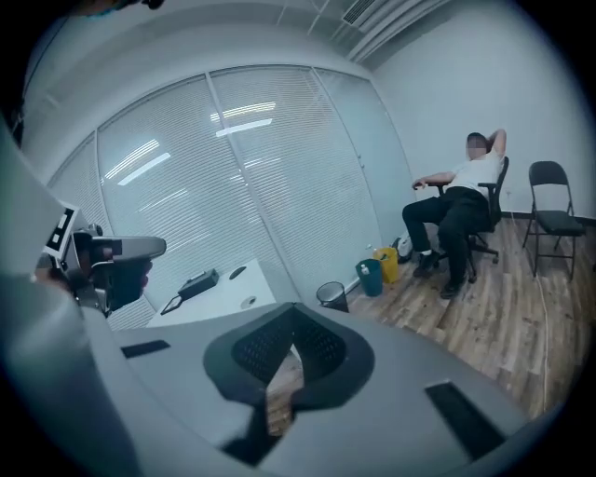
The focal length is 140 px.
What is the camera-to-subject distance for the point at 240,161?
2.781ft

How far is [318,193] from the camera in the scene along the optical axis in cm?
107.5

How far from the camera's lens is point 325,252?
1.134 meters

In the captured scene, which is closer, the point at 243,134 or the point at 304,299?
the point at 243,134

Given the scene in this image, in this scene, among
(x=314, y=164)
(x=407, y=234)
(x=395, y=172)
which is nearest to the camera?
(x=314, y=164)

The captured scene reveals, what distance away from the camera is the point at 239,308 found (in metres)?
0.358

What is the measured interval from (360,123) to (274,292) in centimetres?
187.3

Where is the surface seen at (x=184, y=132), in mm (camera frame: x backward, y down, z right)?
(-684, -711, -780)

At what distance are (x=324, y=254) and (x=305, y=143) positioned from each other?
3.004 ft

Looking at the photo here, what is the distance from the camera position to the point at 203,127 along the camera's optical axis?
0.728 m

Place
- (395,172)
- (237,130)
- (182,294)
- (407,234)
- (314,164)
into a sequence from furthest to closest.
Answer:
(395,172) > (407,234) > (314,164) > (237,130) > (182,294)

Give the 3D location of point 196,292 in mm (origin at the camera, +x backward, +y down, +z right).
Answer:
(-648, 316, -560)

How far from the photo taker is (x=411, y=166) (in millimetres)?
1552

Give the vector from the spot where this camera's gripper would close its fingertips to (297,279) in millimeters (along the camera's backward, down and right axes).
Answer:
(-956, 289, 9)

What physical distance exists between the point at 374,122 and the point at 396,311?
1.991 m

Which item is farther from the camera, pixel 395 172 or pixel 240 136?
pixel 395 172

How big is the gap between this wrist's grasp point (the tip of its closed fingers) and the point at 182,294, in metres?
0.885

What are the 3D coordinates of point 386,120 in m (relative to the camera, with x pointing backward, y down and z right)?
(-1.390, -1.547, 1.197)

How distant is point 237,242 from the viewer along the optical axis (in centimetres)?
88.8

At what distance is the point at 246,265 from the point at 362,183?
124.1cm

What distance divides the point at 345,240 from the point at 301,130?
1001 mm

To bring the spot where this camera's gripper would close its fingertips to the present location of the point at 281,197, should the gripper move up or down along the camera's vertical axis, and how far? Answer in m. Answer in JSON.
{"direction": "up", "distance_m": 0.324}

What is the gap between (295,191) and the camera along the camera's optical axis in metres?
1.008

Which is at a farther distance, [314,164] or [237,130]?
[314,164]

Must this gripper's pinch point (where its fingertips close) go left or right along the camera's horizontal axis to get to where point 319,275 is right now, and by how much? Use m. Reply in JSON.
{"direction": "right", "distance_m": 0.194}

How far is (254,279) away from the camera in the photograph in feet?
1.744

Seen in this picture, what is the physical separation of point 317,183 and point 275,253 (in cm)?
62.8
